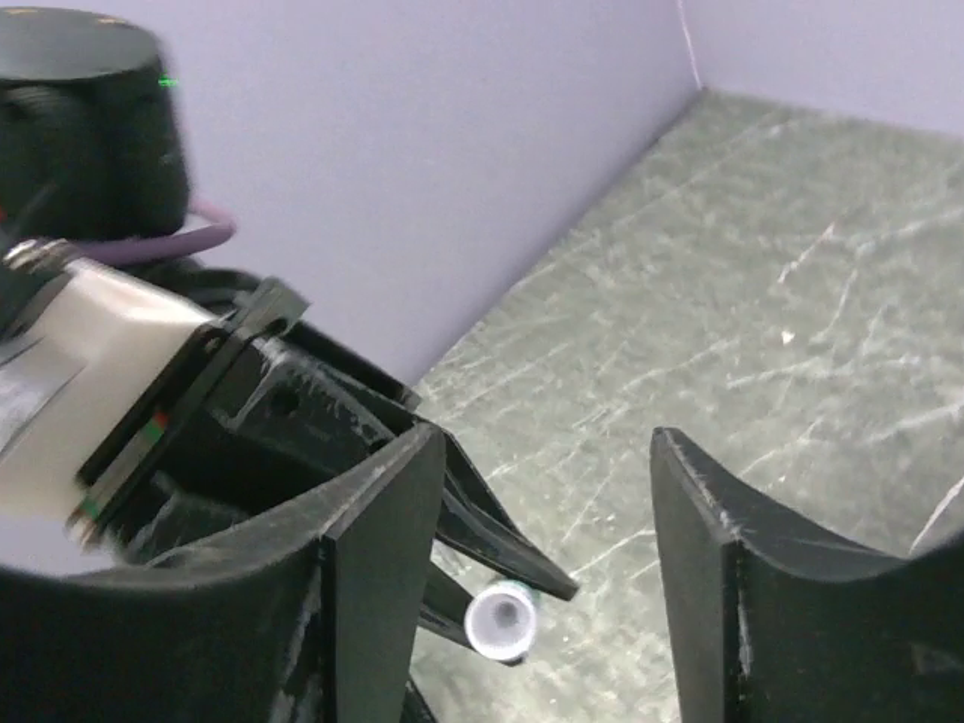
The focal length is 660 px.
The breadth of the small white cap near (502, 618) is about twenty millimetres.
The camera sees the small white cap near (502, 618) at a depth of one hundred eighty-six millimetres.
